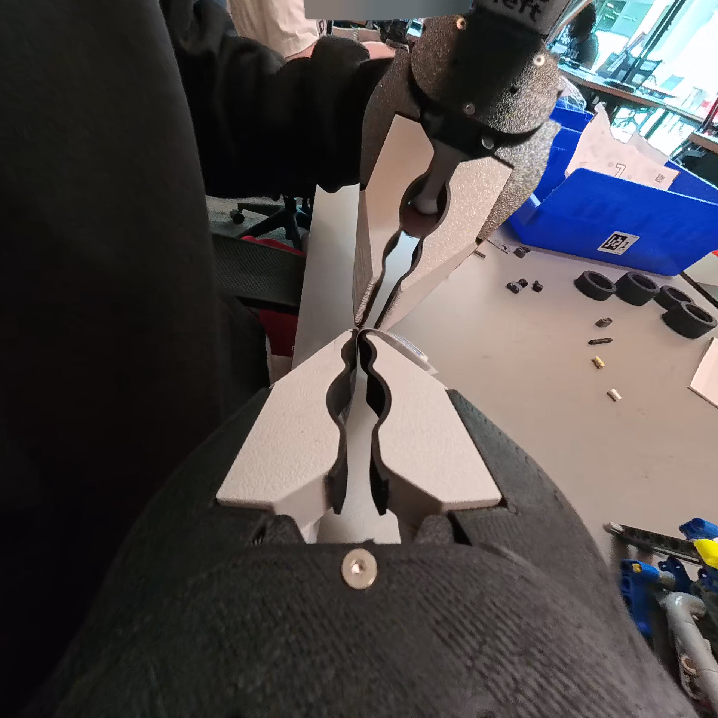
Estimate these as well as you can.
the surface at (552, 232) depth: 412 millimetres
more remote of the surface at (564, 382) and the surface at (420, 79): The surface at (564, 382)
closer to camera (the surface at (66, 232) vs the surface at (457, 456)): The surface at (457, 456)
